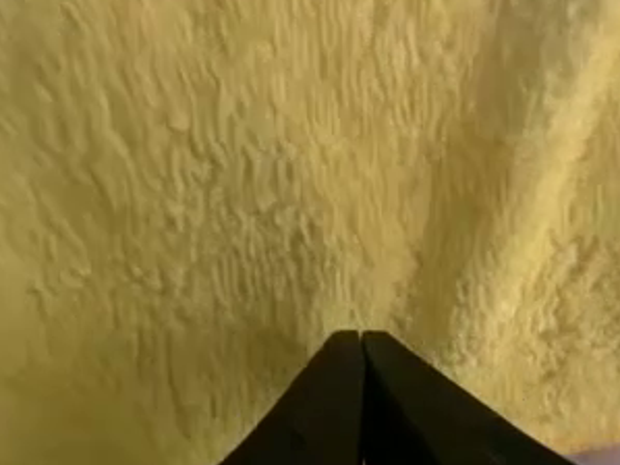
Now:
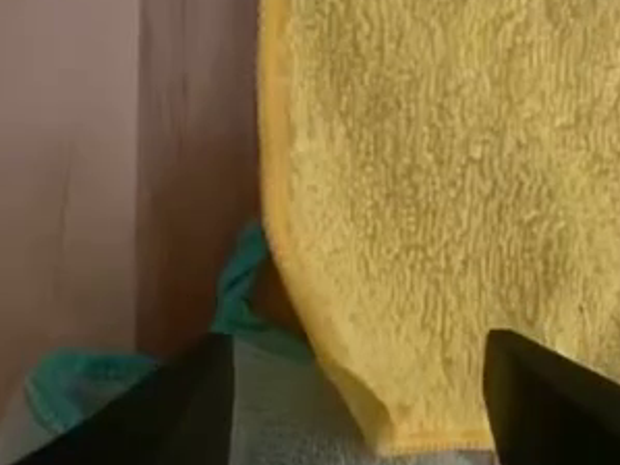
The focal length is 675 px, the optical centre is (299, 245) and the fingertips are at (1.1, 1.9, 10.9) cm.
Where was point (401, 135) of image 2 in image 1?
[68, 112]
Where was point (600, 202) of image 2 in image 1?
[363, 172]
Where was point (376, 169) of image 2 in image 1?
[38, 162]
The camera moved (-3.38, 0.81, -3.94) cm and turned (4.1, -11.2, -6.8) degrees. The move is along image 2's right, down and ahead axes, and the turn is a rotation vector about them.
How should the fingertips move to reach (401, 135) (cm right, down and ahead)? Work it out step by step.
Match in image 1: (68, 112)
Lens distortion: small
Without the rotation = (68, 112) rotated by (-4.1, 11.2, 6.8) degrees = (223, 149)
Shift in x = 223 − 401 = -178 px
Pixels from centre = 223 − 299 = -76 px
Depth = (focal length × move right − pixels from centre × move ahead) / shift = (675 × (-3.38) − (-76) × (-3.94)) / (-178) = (-2281.5 − 299.44) / (-178) = -2580.94 / (-178) = 14.5 cm
Right of the camera = (x − centre x) × depth / focal length = (401 − 299) × 14.5 / 675 = 2.2 cm
Down from the camera = (y − centre y) × depth / focal length = (135 − 245) × 14.5 / 675 = -2.4 cm
Offset = (right, down, depth) − fingertips = (2.2, -2.4, 14.5) − (1.1, 1.9, 10.9) = (1.1, -4.3, 3.6) cm
Would the fingertips close on that exact spot? no
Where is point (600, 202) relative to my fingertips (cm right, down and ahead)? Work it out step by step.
Match in image 1: (363, 172)
Lens distortion: small
Without the rotation = (363, 172) rotated by (-4.1, 11.2, 6.8) degrees = (505, 235)
Shift in x = 505 − 600 = -95 px
Pixels from centre = 505 − 299 = 206 px
Depth = (focal length × move right − pixels from centre × move ahead) / shift = (675 × (-3.38) − 206 × (-3.94)) / (-95) = (-2281.5 − (-811.64)) / (-95) = -1469.86 / (-95) = 15.5 cm
Right of the camera = (x − centre x) × depth / focal length = (600 − 299) × 15.5 / 675 = 6.9 cm
Down from the camera = (y − centre y) × depth / focal length = (202 − 245) × 15.5 / 675 = -1.0 cm
Offset = (right, down, depth) − fingertips = (6.9, -1.0, 15.5) − (1.1, 1.9, 10.9) = (5.8, -2.9, 4.6) cm
Would the fingertips close on that exact spot? no
